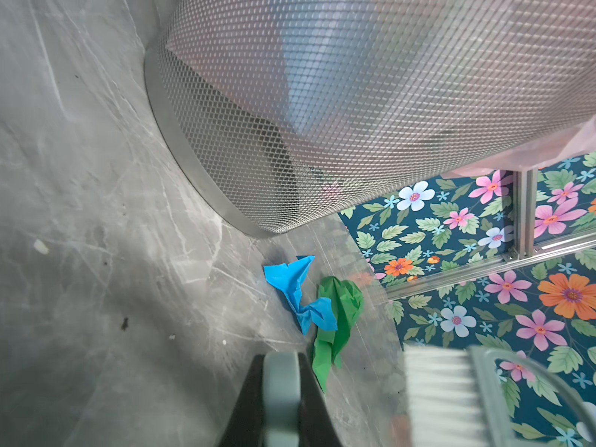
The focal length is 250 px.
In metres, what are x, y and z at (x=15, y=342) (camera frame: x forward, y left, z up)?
(0.078, 0.097, -0.038)

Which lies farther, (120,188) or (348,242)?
(348,242)

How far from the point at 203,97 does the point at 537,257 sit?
953 mm

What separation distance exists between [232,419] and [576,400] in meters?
0.87

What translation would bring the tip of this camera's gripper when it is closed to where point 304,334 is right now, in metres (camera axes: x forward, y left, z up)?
(0.164, -0.013, -0.056)

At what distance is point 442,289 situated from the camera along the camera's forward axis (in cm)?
84.3

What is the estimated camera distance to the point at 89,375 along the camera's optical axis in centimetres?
9.3

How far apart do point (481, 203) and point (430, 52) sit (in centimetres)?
66.6

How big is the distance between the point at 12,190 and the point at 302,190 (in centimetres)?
16.1

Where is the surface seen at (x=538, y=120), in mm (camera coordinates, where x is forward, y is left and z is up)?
(156, -140, 56)

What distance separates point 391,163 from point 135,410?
0.19m

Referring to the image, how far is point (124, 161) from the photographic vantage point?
14.1 cm

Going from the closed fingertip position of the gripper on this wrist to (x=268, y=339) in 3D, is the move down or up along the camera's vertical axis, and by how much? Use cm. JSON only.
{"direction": "down", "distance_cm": 3.7}

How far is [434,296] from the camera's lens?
2.766ft

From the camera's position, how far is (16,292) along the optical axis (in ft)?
0.27

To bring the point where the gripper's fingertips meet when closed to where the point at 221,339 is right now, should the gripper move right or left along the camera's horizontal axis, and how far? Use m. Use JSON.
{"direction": "left", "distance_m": 0.043}

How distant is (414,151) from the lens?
17.0cm

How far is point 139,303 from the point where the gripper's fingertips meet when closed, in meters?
0.08

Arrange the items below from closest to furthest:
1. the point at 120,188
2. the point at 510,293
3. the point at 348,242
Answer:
the point at 120,188 → the point at 348,242 → the point at 510,293

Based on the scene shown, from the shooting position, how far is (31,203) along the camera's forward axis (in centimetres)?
9.6

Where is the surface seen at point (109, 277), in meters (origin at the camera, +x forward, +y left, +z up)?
(0.112, 0.089, -0.024)

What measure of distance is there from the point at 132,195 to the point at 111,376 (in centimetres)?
8.7

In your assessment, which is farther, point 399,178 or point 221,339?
point 399,178

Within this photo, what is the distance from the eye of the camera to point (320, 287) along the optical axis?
33.3 cm

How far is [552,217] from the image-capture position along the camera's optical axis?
691 millimetres

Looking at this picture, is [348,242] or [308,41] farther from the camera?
[348,242]

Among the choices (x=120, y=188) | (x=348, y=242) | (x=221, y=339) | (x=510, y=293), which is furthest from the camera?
(x=510, y=293)
